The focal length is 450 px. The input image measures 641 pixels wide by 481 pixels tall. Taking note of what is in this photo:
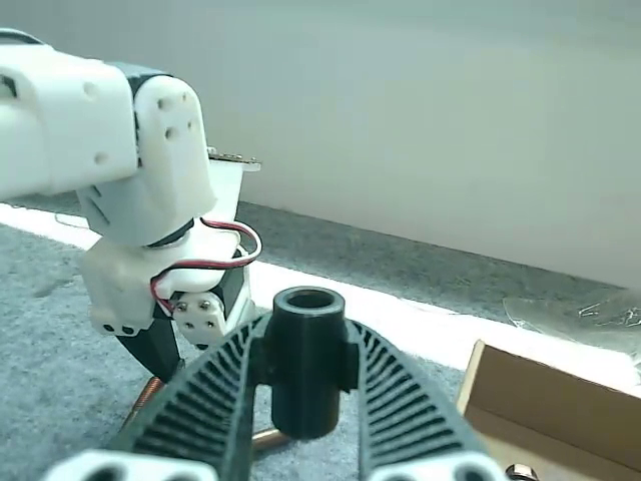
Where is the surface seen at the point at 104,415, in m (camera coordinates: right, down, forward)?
(-0.128, 0.098, 0.255)

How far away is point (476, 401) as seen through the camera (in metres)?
0.282

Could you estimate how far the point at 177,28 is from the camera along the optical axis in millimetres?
460

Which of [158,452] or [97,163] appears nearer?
[158,452]

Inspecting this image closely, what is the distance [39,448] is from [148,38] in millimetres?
403

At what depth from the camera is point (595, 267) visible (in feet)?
1.441

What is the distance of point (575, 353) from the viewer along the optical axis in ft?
1.127

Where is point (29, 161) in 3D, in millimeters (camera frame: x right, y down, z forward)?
(-88, -23, 132)

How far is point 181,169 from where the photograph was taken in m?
0.176

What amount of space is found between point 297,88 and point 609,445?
0.382 metres

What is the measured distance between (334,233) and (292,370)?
1.190 ft

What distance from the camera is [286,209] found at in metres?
0.514

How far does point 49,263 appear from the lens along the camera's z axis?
1.240ft

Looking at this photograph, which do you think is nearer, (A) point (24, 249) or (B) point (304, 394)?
(B) point (304, 394)

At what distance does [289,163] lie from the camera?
488mm

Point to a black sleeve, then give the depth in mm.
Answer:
(305, 361), 115 mm

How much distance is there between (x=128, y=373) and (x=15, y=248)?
19.9cm
